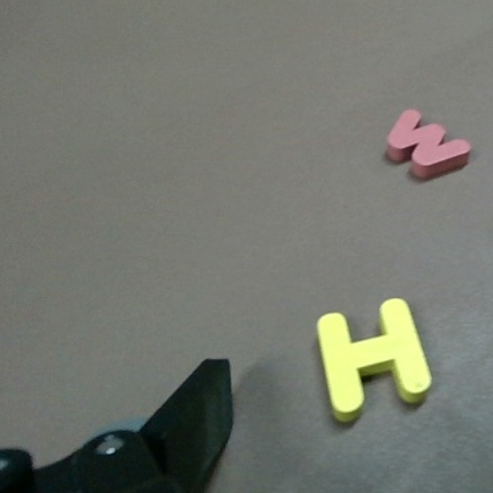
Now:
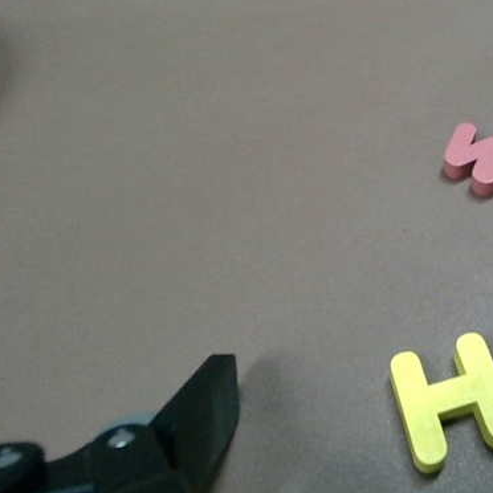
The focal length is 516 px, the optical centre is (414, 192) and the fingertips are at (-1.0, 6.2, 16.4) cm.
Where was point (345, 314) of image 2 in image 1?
[281, 279]
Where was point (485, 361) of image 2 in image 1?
[406, 323]
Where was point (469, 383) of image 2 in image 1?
[389, 343]
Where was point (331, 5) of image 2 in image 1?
out of view
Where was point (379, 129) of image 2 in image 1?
[330, 112]
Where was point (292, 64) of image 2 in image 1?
[254, 47]
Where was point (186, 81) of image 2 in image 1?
[150, 57]
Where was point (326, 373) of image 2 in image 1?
[259, 329]
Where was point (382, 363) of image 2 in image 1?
[311, 323]
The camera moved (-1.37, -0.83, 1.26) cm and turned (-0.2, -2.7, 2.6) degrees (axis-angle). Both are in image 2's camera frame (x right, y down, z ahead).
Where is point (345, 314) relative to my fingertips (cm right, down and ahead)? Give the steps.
Same point in image 1: (281, 279)
Lens distortion: small
With the camera's turn undone = (281, 279) rotated by (0.2, 2.7, -2.6) degrees = (311, 282)
Disparity in x = 311 - 345 = -34 px
Pixels from centre = 311 - 414 = -103 px
Depth = (focal length * move right - pixels from centre * move ahead) / disparity = (516 * (-1.37) - (-103) * 1.26) / (-34) = (-706.92 - (-129.78)) / (-34) = -577.14 / (-34) = 17.0 cm
Right of the camera = (x - centre x) * depth / focal length = (345 - 414) * 17.0 / 516 = -2.3 cm
Down from the camera = (y - centre y) * depth / focal length = (314 - 192) * 17.0 / 516 = 4.0 cm
From the fingertips = (right, down, depth) - fingertips = (-2.3, 4.0, 17.0) - (-1.0, 6.2, 16.4) = (-1.3, -2.2, 0.6) cm
Between the fingers? no
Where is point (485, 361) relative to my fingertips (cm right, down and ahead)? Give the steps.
Same point in image 1: (406, 323)
Lens distortion: small
With the camera's turn undone = (406, 323) rotated by (0.2, 2.7, -2.6) degrees = (436, 321)
Disparity in x = 436 - 485 = -49 px
Pixels from centre = 436 - 414 = 22 px
Depth = (focal length * move right - pixels from centre * move ahead) / disparity = (516 * (-1.37) - 22 * 1.26) / (-49) = (-706.92 - 27.72) / (-49) = -734.64 / (-49) = 15.0 cm
Right of the camera = (x - centre x) * depth / focal length = (485 - 414) * 15.0 / 516 = 2.1 cm
Down from the camera = (y - centre y) * depth / focal length = (361 - 192) * 15.0 / 516 = 4.9 cm
From the fingertips = (right, down, depth) - fingertips = (2.1, 4.9, 15.0) - (-1.0, 6.2, 16.4) = (3.1, -1.3, -1.4) cm
Between the fingers? maybe
